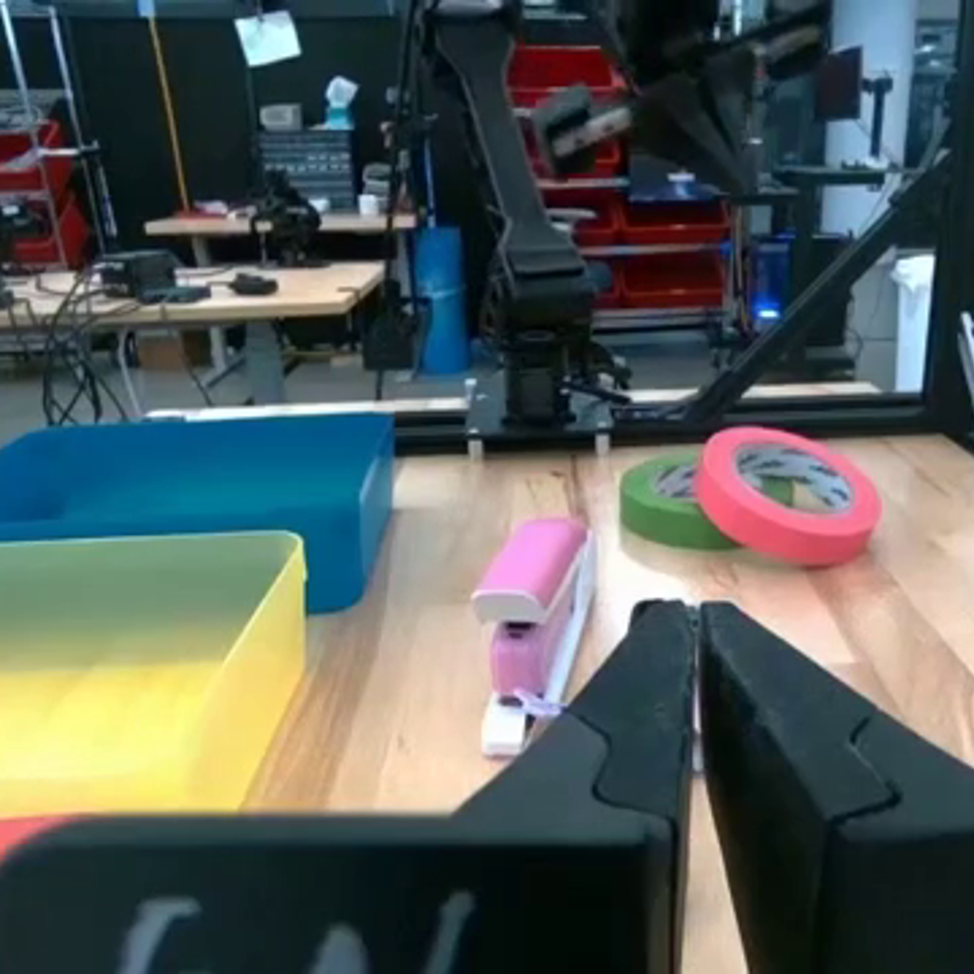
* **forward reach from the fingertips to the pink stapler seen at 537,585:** 22 cm
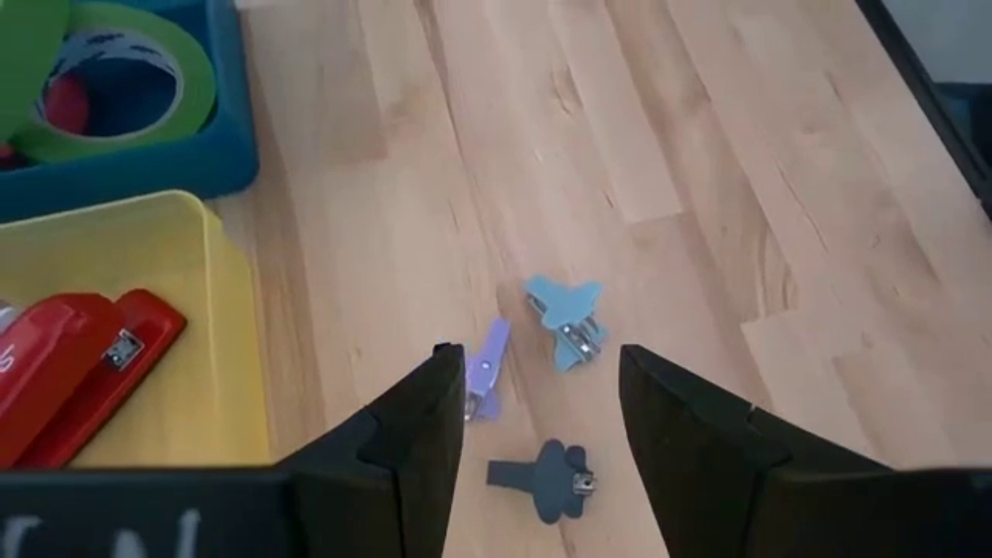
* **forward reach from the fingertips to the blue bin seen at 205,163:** 19 cm
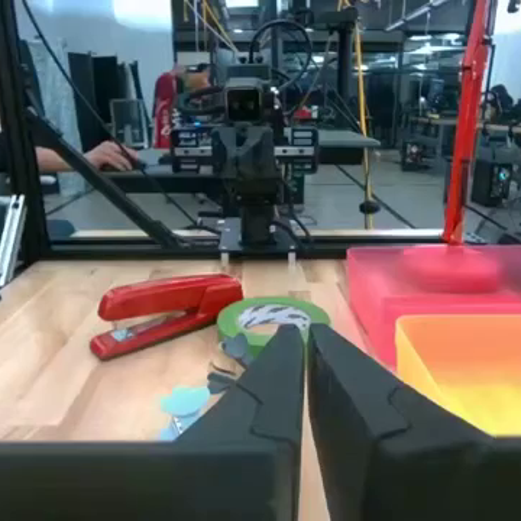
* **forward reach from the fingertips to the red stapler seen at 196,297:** 38 cm
